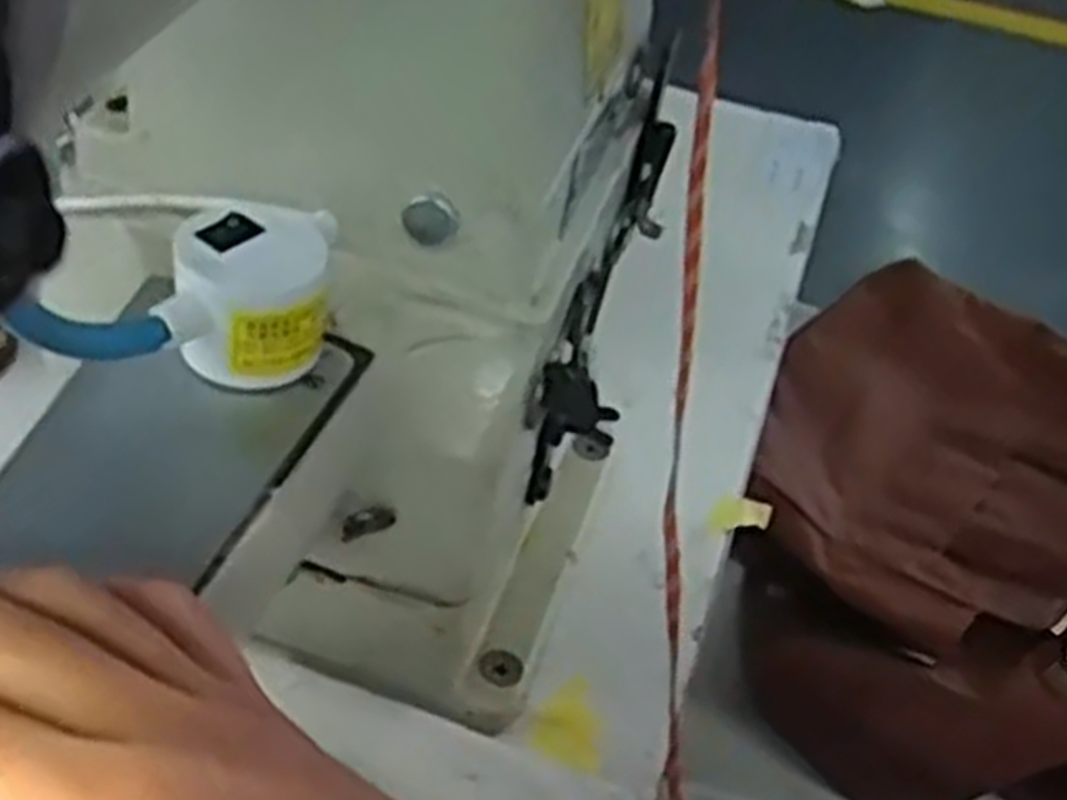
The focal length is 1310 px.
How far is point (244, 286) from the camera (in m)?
0.307
